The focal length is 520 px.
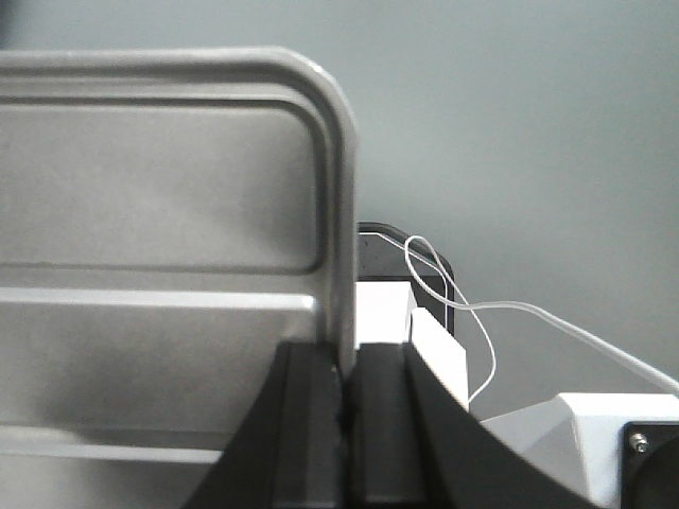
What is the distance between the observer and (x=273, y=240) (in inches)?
4.46

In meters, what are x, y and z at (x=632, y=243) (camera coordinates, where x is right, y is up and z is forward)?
(0.538, -0.010, 0.971)

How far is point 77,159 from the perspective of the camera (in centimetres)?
11.3

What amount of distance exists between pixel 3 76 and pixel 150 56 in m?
0.030

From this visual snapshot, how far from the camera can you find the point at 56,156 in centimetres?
11.4

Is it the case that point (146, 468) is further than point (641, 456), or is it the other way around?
point (641, 456)

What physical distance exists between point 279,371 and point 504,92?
931mm

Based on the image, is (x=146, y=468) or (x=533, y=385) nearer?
(x=146, y=468)

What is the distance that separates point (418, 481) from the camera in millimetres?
78

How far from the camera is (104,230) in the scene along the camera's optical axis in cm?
11.7

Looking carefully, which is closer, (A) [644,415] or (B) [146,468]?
(B) [146,468]

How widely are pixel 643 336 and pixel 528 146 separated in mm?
412

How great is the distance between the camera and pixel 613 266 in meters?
0.969

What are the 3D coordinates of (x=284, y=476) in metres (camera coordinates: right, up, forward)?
(-0.008, -0.033, 0.073)

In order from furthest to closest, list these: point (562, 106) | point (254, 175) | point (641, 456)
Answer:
point (562, 106) → point (641, 456) → point (254, 175)

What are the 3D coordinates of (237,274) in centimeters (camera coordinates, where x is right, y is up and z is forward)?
(-2.3, -0.8, 11.7)

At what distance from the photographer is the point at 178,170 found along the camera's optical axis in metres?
0.110

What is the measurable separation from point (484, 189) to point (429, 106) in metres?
0.185

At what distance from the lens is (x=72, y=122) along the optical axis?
11.1 cm

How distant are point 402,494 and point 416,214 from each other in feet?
3.056

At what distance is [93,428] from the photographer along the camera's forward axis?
126mm

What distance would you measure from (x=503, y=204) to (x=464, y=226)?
0.268 feet

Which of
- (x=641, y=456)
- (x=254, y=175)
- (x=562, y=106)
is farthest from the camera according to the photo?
(x=562, y=106)
